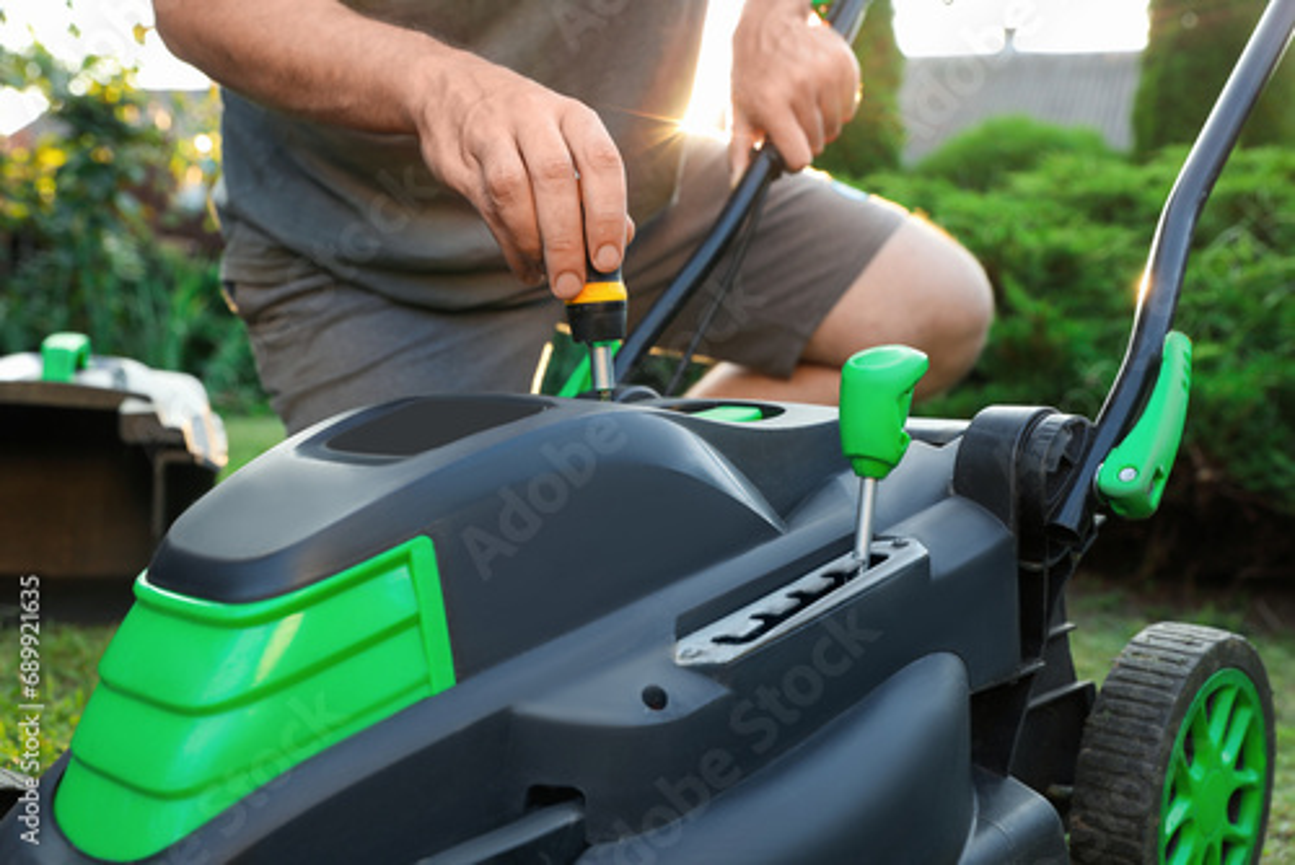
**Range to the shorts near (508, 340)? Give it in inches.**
Around 69.4 inches.

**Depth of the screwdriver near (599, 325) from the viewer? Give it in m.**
Around 1.345 metres.

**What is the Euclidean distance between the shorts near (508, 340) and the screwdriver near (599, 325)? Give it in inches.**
Around 16.8 inches.

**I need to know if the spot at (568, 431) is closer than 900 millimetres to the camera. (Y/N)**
N.

